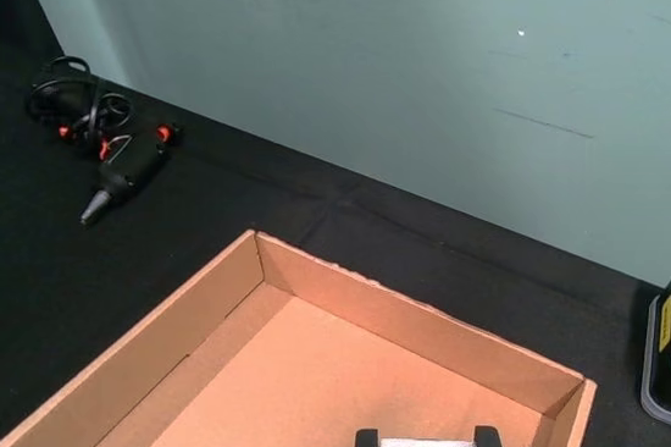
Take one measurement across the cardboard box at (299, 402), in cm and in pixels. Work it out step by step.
Physical span ≈ 23.2 cm
Edge pixels: (48, 402), (591, 402)
Span in the image = 591 - 48 = 543 px
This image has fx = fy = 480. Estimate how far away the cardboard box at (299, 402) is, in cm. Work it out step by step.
Distance from the camera = focal length * physical span / span in the image = 480 * 23.2 / 543 = 20.5 cm
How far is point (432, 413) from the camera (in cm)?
24.9
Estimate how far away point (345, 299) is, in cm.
27.3
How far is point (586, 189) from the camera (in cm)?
59.4
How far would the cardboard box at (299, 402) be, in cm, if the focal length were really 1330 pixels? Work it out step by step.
Distance from the camera = focal length * physical span / span in the image = 1330 * 23.2 / 543 = 56.8 cm
